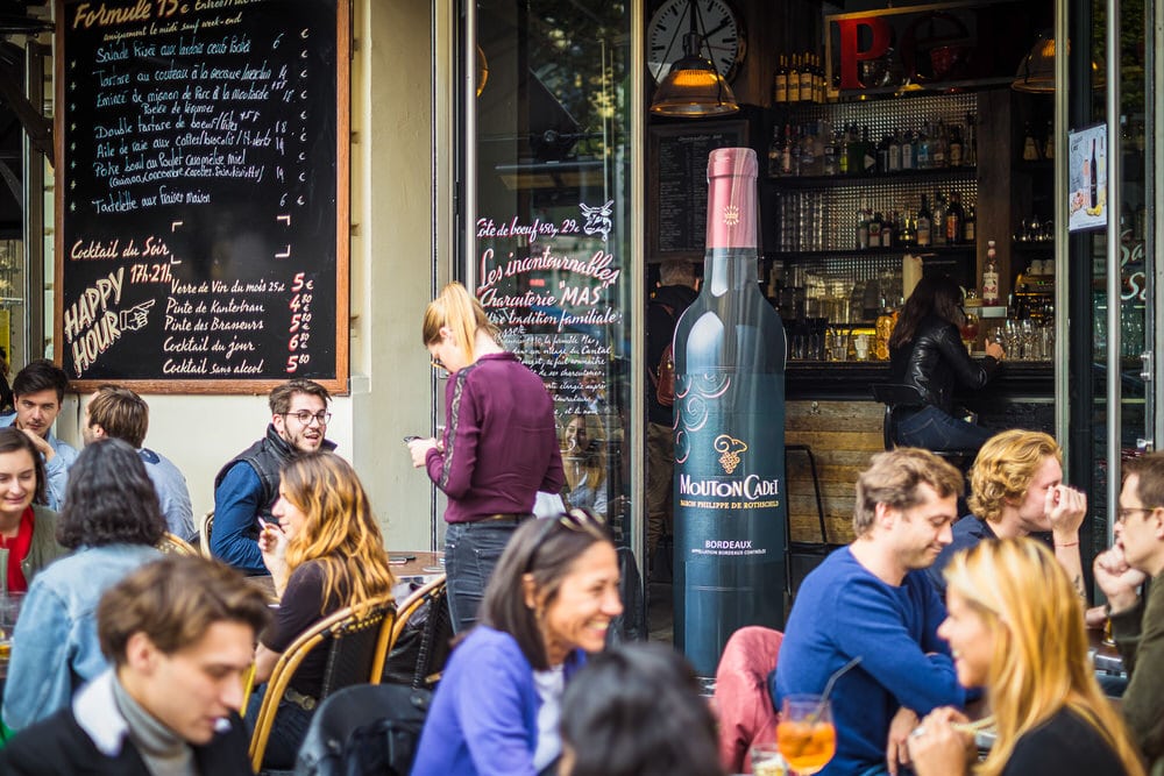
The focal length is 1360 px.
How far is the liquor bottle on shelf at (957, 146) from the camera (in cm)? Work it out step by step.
Edges: (956, 125), (956, 167)
Real span: about 28.3 cm
Span in pixels = 167 - 125 = 42 px
Distance from the camera = focal length * real span / span in pixels = 1360 * 28.3 / 42 = 916.4 cm
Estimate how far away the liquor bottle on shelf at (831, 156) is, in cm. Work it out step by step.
Edges: (829, 131), (829, 176)
Real span: about 31.6 cm
Span in pixels = 176 - 131 = 45 px
Distance from the camera = focal length * real span / span in pixels = 1360 * 31.6 / 45 = 955.0 cm
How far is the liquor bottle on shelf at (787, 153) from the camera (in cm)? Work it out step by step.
Edges: (787, 124), (788, 175)
Real span: about 36.9 cm
Span in pixels = sqrt((788 - 787)^2 + (175 - 124)^2) = 51 px
Distance from the camera = focal length * real span / span in pixels = 1360 * 36.9 / 51 = 984.0 cm
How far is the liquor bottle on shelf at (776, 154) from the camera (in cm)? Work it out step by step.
Edges: (777, 125), (774, 177)
Real span: about 37.5 cm
Span in pixels = sqrt((777 - 774)^2 + (177 - 125)^2) = 52 px
Distance from the camera = focal length * real span / span in pixels = 1360 * 37.5 / 52 = 980.8 cm
